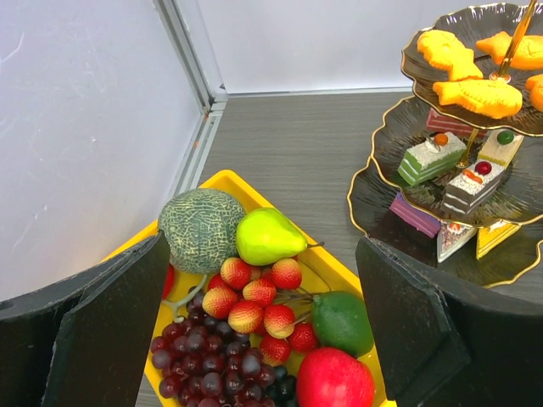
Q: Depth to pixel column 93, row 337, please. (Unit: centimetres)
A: 8.4 cm
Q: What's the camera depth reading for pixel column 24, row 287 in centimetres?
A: 36.7 cm
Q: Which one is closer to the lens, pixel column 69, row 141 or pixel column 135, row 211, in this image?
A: pixel column 69, row 141
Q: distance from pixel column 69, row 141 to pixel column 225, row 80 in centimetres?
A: 38.8 cm
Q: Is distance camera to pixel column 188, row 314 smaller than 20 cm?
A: no
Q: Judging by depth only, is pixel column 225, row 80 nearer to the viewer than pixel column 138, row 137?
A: no
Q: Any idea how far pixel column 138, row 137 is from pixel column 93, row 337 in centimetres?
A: 51.6 cm
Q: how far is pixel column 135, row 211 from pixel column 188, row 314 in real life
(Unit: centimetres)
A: 21.9 cm
